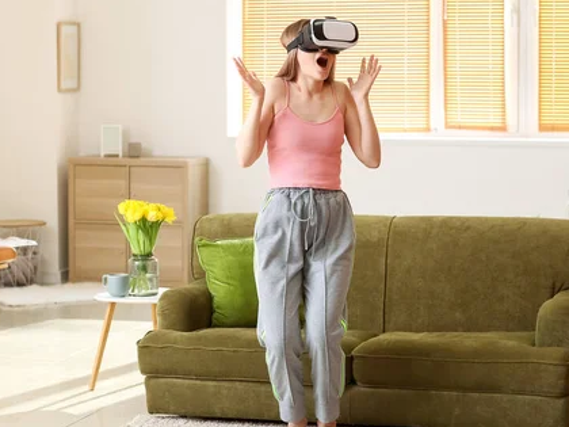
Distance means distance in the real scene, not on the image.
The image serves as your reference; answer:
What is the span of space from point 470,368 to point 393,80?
4.52 meters

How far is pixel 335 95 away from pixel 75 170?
14.9 ft

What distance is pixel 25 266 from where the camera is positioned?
8.70 meters

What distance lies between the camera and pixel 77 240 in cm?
887

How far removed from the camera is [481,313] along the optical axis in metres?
5.19

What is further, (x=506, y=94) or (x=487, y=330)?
(x=506, y=94)

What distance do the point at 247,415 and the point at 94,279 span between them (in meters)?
4.19

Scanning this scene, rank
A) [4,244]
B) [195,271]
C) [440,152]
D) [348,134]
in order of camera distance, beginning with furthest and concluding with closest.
[440,152] > [4,244] > [195,271] > [348,134]

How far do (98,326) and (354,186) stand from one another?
2.31 meters

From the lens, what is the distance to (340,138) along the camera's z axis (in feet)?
15.1

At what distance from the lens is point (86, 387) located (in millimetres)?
5703

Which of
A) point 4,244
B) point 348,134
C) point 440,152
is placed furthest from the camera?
point 440,152

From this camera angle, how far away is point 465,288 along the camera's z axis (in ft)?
17.2

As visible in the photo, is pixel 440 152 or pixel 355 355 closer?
pixel 355 355

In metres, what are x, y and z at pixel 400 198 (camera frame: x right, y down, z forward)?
(0.78, -0.10, 8.77)

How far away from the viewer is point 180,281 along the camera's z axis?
8.65 m

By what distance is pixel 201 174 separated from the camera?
893 centimetres

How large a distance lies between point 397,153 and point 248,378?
4124 mm

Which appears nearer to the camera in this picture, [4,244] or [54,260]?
[4,244]

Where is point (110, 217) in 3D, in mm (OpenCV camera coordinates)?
(-1182, 28, 8774)

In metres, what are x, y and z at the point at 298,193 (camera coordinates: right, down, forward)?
(0.05, -0.07, 4.48)

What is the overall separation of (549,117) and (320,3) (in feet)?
5.73

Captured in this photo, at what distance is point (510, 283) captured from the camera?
5182 mm
